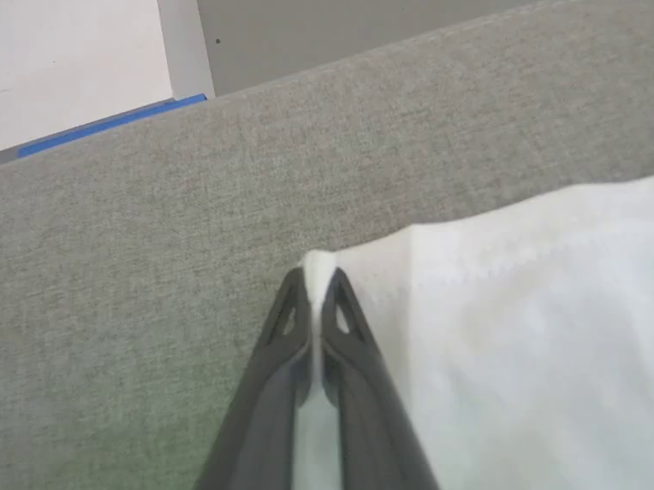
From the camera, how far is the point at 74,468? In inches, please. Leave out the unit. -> 4.0
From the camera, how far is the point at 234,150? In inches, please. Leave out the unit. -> 4.9
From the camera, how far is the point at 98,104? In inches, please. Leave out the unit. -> 14.9
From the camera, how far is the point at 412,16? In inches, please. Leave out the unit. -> 21.2
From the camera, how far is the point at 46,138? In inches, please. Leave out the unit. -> 14.9
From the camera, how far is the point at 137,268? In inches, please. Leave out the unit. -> 4.5
